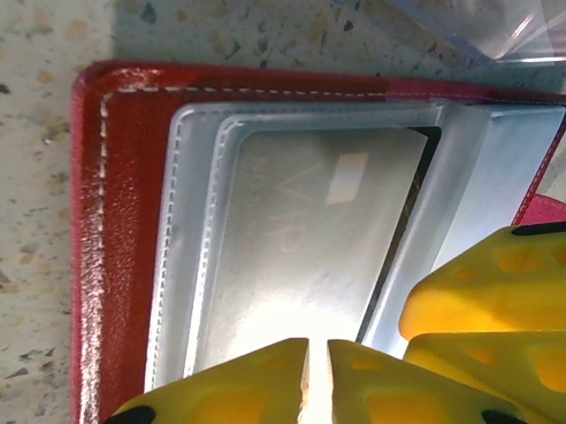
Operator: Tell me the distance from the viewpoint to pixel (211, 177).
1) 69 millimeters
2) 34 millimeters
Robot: 1)
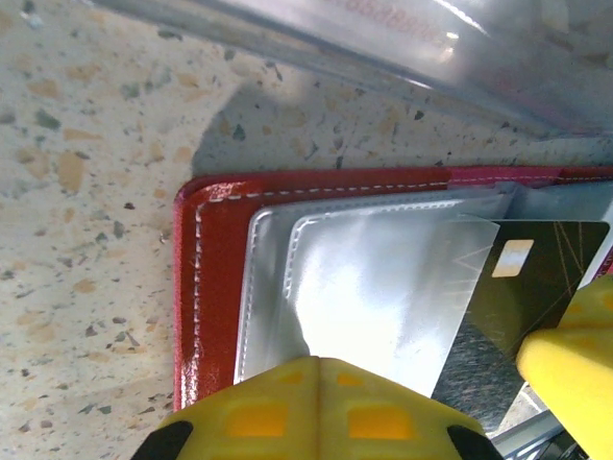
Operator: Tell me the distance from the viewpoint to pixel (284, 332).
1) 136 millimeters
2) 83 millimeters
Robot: 2)
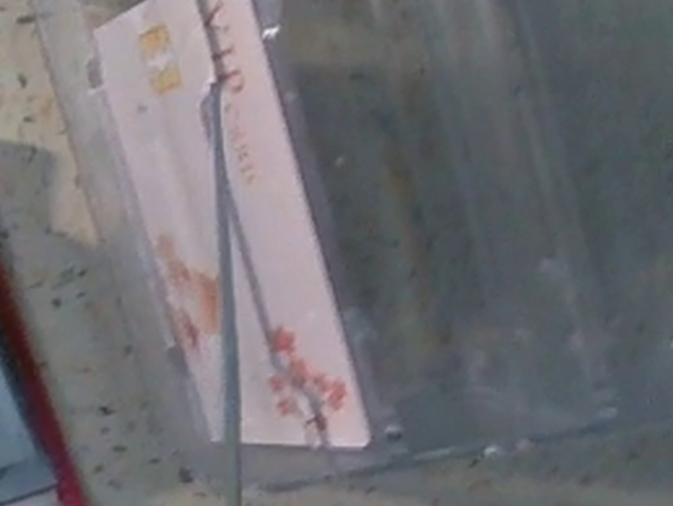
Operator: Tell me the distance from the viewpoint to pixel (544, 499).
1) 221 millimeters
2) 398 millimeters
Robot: 1)
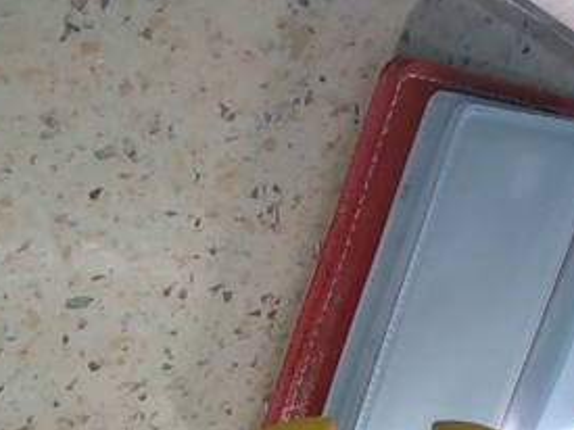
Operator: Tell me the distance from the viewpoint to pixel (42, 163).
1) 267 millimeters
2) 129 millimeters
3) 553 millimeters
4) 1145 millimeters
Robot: 2)
